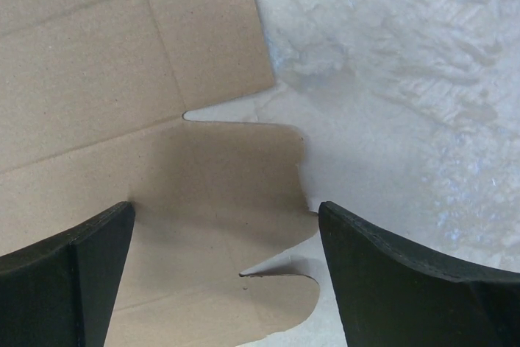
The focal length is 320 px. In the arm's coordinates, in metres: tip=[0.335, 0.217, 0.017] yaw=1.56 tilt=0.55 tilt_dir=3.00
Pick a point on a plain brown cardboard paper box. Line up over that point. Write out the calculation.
Plain brown cardboard paper box: at (59, 78)
Spot straight below the gripper: (224, 203)
Gap right in the picture ≈ -0.067 m
Gap up in the picture ≈ 0.058 m
Picture right, in the arm's axes = (cos(yaw), sin(yaw)) = (cos(1.56), sin(1.56)) = (0.011, 1.000)
Picture up, in the arm's axes = (-sin(yaw), cos(yaw)) = (-1.000, 0.011)
Move = gap right * picture right + gap up * picture up = -0.067 * (0.011, 1.000) + 0.058 * (-1.000, 0.011) = (-0.059, -0.066) m
Goal = tip + move = (0.335, 0.217) + (-0.059, -0.066) = (0.276, 0.151) m
Distance to move = sqrt((-0.059)^2 + (-0.066)^2) = 0.089 m
Lined up to begin with (within 0.02 m)? 0.089 >= 0.02, so no
